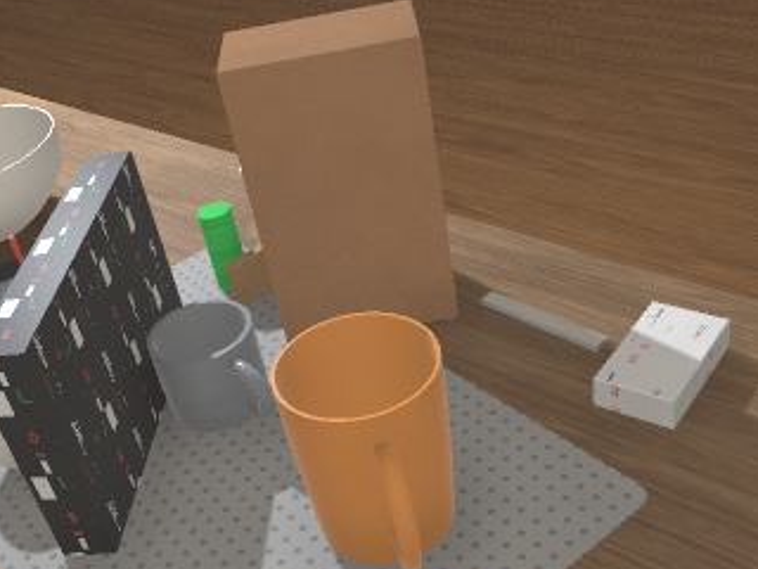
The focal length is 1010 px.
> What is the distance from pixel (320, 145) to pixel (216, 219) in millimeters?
153 mm
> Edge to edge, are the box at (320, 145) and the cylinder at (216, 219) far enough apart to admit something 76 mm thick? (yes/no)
no
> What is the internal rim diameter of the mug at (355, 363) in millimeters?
85 mm
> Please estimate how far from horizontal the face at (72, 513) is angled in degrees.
90°
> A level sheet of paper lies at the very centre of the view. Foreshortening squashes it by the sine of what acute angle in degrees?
33°
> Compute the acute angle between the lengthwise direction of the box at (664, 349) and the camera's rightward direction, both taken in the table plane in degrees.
54°
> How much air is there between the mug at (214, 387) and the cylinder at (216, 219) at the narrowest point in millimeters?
97 mm
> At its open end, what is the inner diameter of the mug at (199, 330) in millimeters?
63 mm
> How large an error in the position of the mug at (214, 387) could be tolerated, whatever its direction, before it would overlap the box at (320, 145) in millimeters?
32 mm
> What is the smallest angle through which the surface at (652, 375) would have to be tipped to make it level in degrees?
0°
